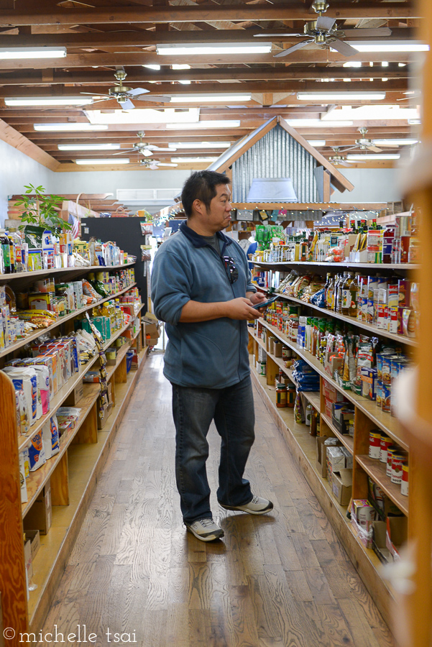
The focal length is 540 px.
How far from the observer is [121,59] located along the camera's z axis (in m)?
7.16

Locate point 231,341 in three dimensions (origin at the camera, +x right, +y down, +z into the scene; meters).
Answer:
(0.09, 0.10, 3.12)

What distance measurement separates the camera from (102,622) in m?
2.52

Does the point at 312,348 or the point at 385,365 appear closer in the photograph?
the point at 385,365

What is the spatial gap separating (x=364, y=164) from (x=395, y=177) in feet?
53.7

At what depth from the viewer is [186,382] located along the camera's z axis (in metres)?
3.05

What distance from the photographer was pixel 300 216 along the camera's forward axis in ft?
35.8

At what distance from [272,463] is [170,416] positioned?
175 centimetres

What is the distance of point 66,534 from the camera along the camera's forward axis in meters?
3.01

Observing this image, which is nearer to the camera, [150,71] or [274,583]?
[274,583]

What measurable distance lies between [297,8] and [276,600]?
5736 mm

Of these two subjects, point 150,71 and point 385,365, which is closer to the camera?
point 385,365

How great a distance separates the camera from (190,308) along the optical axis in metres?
2.92

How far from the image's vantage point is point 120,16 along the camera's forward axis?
19.2ft

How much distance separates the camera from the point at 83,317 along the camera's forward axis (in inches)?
206

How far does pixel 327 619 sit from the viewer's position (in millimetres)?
2541

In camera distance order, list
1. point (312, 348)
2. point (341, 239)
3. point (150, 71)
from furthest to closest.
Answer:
point (150, 71), point (312, 348), point (341, 239)

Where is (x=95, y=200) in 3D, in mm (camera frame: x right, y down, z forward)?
(-3018, -3099, 13688)

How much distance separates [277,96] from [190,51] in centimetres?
364

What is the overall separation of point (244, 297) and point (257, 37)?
429 centimetres

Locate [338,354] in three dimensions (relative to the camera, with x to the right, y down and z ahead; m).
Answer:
(0.80, 0.20, 3.54)

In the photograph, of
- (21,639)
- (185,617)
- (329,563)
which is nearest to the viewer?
(21,639)

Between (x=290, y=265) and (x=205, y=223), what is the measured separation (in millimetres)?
2918
